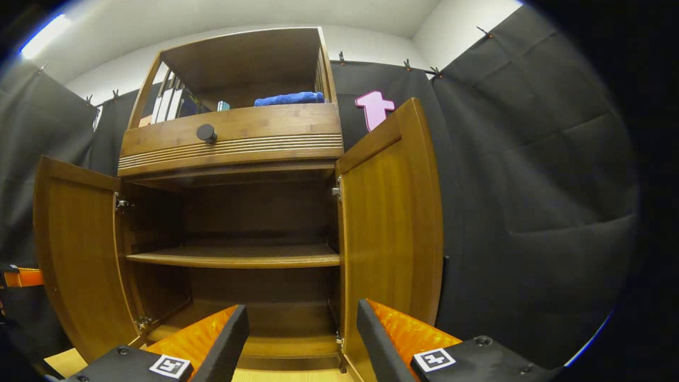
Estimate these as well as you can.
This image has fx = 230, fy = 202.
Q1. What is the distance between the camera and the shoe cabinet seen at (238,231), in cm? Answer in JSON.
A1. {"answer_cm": 76.4}

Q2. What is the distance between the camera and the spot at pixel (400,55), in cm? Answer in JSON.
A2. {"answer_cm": 201.5}

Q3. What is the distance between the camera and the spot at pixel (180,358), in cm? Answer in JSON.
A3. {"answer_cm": 5.5}

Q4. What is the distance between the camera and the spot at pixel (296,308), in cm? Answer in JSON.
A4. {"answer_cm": 74.8}

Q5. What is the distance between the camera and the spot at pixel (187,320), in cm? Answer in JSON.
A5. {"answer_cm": 49.6}

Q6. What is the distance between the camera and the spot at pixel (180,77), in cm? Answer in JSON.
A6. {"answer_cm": 65.8}

